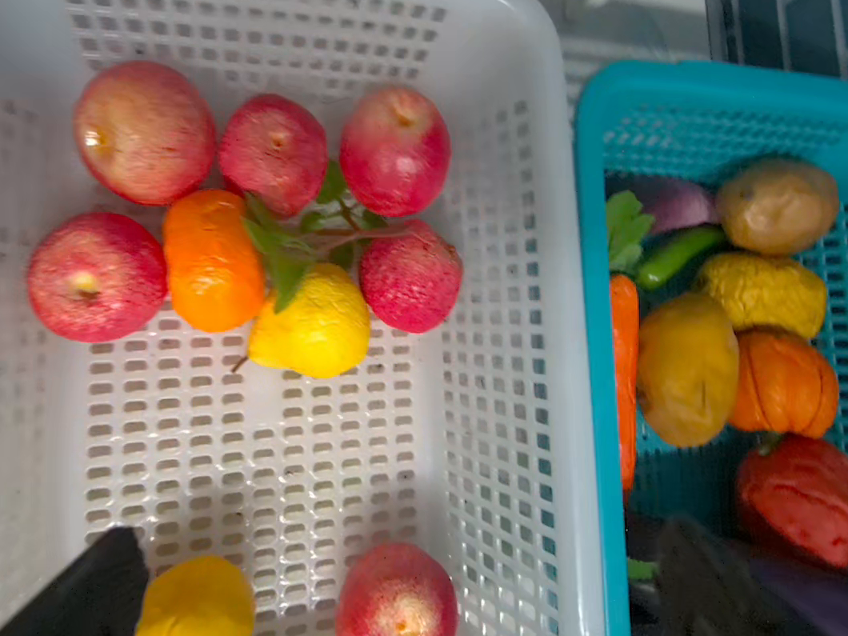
Input: Would moving the gripper rightward in the image take it from the lone apple toward the yellow fruit at pixel 192,630?
Output: No
Input: Using only one horizontal arrow key, which one, right or left, walks a crosshair from the yellow fruit at pixel 192,630 onto the lone apple?
Output: Right
Input: If you covered the half of the photo that doesn't show the part of the teal basket at pixel 758,81, which half would stay visible, right or left?
Output: Right
Input: After rotating the image 180 degrees, would the lone apple be shown lower than the lemon?
Output: No
